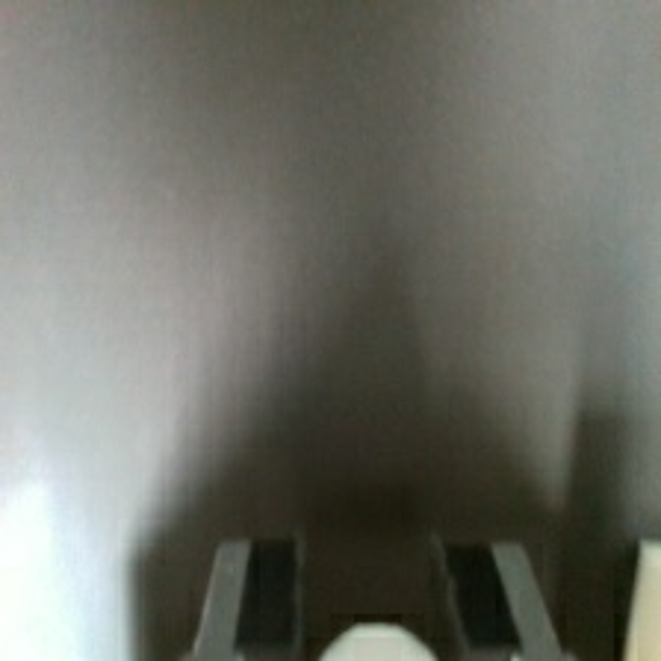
**Determine the distance from the surface at x=385, y=326 to the surface at x=7, y=261.
A) 5 cm
B) 8 cm**
B)

**What depth does the camera see the surface at x=591, y=267 at?
A) 10 cm
B) 5 cm
C) 40 cm
D) 20 cm**
A)

**Estimate depth: the surface at x=216, y=119.
A) 4 cm
B) 9 cm
C) 2 cm**
B)

**How far into the scene is the surface at x=7, y=261, counting from the camera?
A) 2 cm
B) 3 cm
C) 9 cm
D) 5 cm**
C)

**How far from the camera would you say the surface at x=385, y=326 is?
A) 10 cm
B) 18 cm
C) 31 cm**
A)

**depth from camera for the surface at x=627, y=464
A) 10 cm
B) 6 cm
C) 17 cm**
A)

**How far from the camera would you say the surface at x=51, y=163 is?
A) 9 cm
B) 6 cm**
A)

**How far are the surface at x=216, y=119 and the surface at x=51, y=163 from each other?
A) 3 cm
B) 5 cm
C) 8 cm
D) 2 cm**
A)

